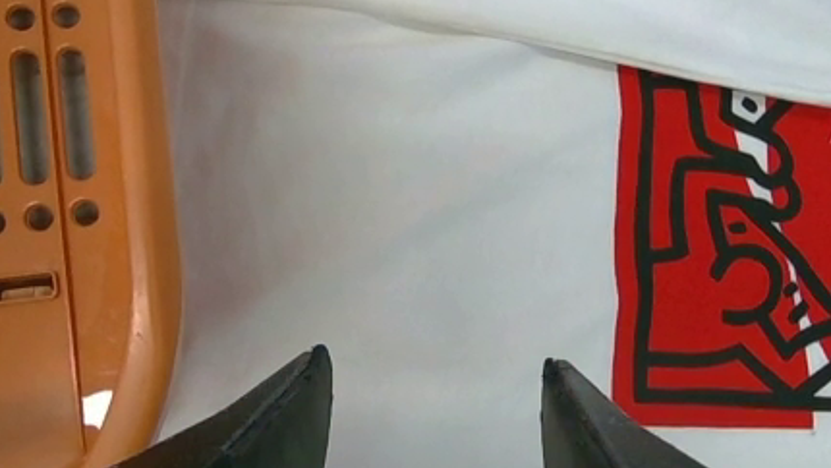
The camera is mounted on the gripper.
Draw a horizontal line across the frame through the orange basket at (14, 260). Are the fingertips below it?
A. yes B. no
A

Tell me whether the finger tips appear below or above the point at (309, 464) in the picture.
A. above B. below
A

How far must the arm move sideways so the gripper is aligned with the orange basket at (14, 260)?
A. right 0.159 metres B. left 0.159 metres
B

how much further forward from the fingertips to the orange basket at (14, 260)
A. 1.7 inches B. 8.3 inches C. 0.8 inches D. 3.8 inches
D

